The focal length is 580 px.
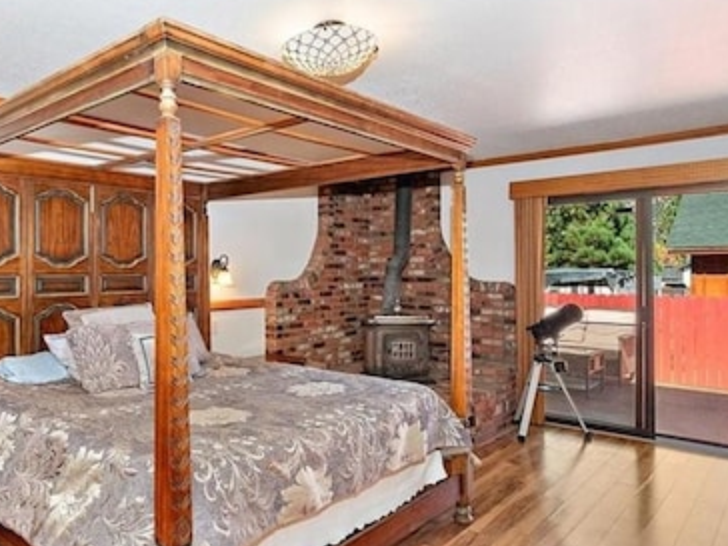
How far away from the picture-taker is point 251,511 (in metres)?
2.03

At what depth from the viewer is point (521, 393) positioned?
5.50m

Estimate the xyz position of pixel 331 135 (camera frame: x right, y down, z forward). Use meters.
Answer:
(-0.23, -0.86, 3.64)

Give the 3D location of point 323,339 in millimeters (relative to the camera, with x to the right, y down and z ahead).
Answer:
(-430, 633, 5640)

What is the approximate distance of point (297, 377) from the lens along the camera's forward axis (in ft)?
11.2

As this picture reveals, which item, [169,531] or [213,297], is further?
[213,297]

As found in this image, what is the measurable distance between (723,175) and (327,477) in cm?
380

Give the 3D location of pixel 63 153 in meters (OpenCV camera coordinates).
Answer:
(-1.90, -0.76, 3.40)

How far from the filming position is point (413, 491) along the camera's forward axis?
3.05m

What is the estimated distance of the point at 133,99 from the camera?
249 cm

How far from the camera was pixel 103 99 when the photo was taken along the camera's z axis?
5.98ft

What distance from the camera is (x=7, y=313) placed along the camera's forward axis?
10.5 feet

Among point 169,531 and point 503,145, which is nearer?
point 169,531

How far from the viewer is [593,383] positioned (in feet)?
19.2

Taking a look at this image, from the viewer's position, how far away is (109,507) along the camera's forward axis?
1865 mm

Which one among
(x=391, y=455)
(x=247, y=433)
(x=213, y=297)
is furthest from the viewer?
(x=213, y=297)

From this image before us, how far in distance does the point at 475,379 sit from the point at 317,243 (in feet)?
6.13

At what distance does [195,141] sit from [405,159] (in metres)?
1.16

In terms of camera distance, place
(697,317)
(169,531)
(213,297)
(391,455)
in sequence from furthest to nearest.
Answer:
(697,317)
(213,297)
(391,455)
(169,531)

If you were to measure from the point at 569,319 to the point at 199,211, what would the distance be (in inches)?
124

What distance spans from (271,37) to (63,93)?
971 mm

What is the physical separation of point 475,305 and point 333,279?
1.36m
